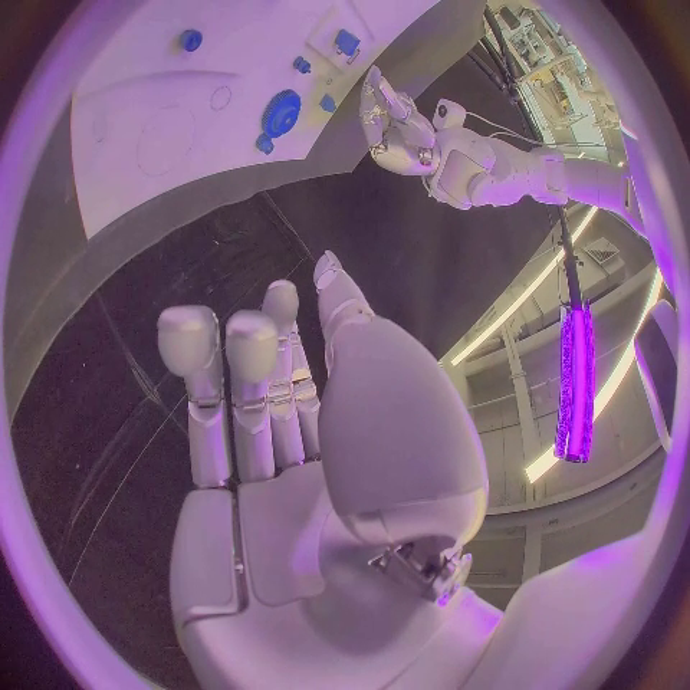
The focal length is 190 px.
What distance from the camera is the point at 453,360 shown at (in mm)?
2209

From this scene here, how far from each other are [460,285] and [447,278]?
97 mm

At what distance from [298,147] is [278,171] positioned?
0.180 ft

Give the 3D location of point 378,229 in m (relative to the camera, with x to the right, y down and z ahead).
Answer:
(0.212, -0.481, 0.929)

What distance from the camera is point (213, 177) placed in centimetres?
19.1

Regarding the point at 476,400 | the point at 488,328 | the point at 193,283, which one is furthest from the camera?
the point at 476,400

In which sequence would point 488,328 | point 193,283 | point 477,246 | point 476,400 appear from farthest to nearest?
point 476,400, point 488,328, point 477,246, point 193,283

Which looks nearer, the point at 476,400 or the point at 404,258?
the point at 404,258

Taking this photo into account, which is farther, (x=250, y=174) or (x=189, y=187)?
(x=250, y=174)

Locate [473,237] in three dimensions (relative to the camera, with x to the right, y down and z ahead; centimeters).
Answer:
(75.3, -47.5, 86.0)

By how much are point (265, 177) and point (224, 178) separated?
0.104 metres

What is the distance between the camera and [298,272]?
95.5cm

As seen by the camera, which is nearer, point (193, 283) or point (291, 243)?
point (193, 283)

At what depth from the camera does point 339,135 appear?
36.1 centimetres

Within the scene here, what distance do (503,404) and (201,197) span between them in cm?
323.2

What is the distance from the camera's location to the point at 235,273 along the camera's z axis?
75.4 cm

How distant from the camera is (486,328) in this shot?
1950 mm

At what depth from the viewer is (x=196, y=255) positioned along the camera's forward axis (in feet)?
2.116

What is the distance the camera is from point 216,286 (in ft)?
2.275

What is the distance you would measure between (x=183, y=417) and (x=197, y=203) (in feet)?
1.927

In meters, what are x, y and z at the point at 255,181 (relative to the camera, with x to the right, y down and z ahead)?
(-0.148, -0.233, 0.281)

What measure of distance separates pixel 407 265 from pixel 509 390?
7.741 ft

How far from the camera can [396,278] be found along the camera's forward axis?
105.0cm
